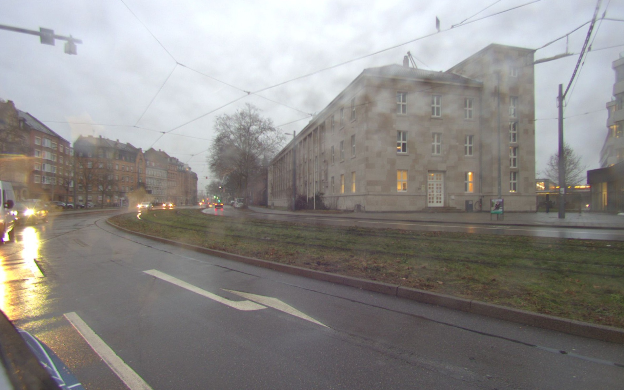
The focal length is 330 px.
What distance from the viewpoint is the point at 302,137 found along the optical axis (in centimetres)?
5330

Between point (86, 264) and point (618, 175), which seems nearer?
point (86, 264)

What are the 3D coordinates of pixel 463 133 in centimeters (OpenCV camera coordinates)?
(1455, -575, 3173)

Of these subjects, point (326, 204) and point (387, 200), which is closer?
point (387, 200)

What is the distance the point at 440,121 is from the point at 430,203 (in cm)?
759

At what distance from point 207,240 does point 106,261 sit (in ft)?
11.9

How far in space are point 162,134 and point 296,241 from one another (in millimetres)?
14330

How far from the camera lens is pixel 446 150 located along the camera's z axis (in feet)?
103

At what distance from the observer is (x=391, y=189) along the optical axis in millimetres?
29714

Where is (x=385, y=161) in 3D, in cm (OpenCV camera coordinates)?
(661, -297, 2958)

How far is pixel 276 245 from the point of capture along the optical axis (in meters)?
9.98

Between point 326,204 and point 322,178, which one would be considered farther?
point 322,178

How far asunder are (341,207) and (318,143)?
40.5ft

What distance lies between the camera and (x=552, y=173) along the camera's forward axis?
71.8m

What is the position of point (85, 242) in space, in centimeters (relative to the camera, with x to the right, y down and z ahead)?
(-840, 170, 1199)

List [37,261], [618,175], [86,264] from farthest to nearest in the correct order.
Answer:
[618,175] → [37,261] → [86,264]

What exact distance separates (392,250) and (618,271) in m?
4.49

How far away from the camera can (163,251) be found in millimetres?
9710

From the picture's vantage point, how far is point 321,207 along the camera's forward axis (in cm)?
3612

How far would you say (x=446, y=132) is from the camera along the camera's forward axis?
103ft

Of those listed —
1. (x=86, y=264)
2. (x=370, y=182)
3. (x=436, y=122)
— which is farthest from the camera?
(x=436, y=122)

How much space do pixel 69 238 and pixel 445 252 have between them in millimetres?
14396

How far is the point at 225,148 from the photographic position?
49.2 metres
